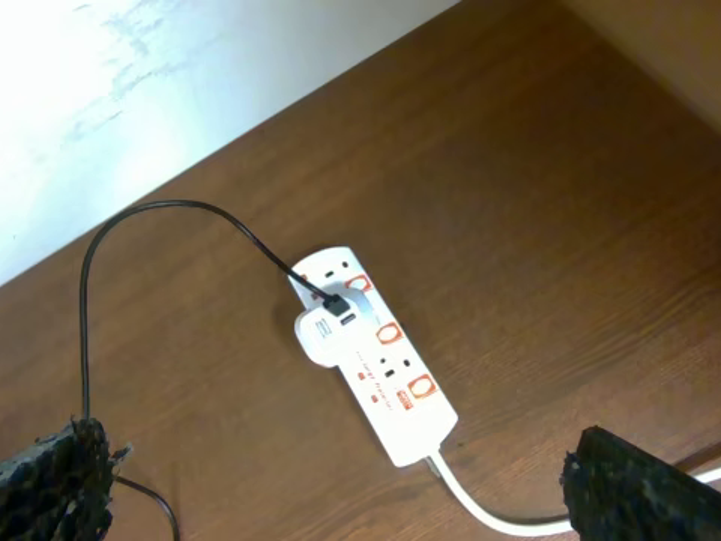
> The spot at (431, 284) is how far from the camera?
Roughly 18.7 in.
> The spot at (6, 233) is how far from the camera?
Roughly 19.4 in.
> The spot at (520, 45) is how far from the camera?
Roughly 22.0 in.
